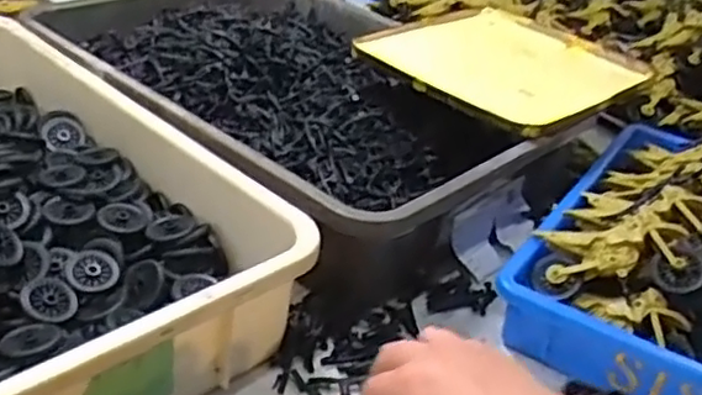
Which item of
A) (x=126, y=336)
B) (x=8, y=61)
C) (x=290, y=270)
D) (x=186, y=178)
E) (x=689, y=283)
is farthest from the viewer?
(x=8, y=61)

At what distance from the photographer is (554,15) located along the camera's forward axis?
3.333ft

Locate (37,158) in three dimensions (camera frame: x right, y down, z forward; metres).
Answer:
(-0.255, -0.032, 0.609)

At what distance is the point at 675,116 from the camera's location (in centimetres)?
88.9

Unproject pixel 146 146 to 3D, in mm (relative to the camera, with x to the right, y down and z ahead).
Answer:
(-173, -43, 635)

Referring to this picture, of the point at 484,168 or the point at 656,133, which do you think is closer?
the point at 484,168

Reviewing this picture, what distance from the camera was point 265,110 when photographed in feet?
2.513

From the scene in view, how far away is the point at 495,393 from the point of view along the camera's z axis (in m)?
0.384

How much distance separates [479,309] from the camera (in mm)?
613

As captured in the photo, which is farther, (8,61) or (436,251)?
(8,61)

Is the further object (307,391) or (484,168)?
(484,168)

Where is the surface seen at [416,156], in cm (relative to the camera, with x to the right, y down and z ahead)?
(6.4, -4.0, 74.5)

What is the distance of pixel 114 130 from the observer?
26.08 inches

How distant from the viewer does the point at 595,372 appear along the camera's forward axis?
1.782 ft

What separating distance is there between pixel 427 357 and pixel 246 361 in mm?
159

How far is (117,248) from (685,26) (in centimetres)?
71.4

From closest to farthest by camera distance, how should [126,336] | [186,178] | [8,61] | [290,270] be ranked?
[126,336] → [290,270] → [186,178] → [8,61]

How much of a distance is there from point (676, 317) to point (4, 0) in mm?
946

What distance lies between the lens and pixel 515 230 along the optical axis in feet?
2.339

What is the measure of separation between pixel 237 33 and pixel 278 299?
0.365 metres

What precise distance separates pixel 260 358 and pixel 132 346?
0.411 feet

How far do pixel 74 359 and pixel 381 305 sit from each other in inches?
10.24

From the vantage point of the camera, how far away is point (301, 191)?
0.551 meters
